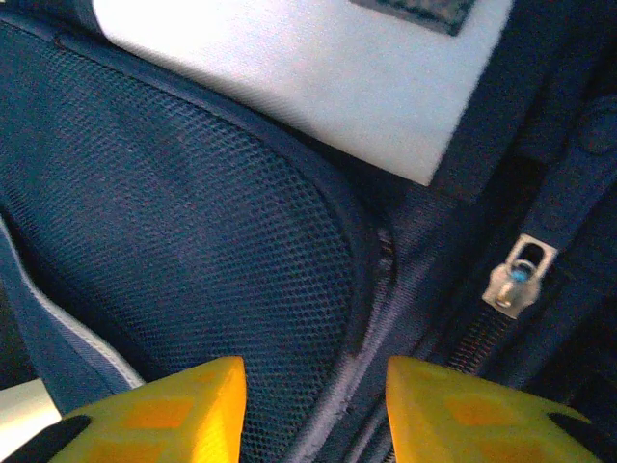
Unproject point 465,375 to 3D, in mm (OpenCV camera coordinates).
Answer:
(32, 29, 77)

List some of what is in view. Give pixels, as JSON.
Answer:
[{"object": "mesh panel", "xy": [193, 222]}]

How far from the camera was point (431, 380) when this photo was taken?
0.246ft

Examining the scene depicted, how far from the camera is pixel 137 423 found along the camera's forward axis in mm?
63

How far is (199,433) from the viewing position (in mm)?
59

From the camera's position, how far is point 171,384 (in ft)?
0.246

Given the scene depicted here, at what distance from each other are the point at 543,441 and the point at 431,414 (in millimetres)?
16

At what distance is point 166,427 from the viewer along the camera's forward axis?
0.061 meters

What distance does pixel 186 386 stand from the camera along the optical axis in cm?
7.4

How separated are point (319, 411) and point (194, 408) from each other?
1.72 inches

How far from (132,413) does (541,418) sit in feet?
0.227

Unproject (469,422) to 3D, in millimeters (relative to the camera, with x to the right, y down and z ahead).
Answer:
(26, 30, 61)

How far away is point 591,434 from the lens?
0.057m

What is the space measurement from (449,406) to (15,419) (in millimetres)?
564

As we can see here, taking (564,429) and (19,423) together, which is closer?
(564,429)

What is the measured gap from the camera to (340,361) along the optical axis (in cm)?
9.6
